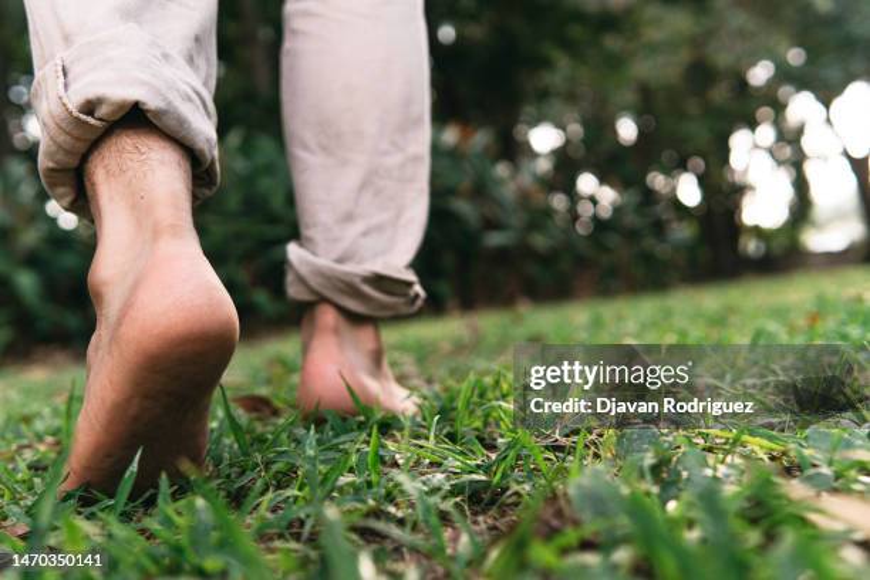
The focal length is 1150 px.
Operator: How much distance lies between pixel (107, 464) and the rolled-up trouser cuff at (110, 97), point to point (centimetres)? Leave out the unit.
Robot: 23.5
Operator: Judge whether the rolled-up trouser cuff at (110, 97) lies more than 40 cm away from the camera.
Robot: Yep
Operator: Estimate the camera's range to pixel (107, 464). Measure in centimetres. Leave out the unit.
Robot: 72.2
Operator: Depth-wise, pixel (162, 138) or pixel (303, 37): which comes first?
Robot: pixel (162, 138)
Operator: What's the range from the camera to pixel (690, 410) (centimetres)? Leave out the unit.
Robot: 76.9
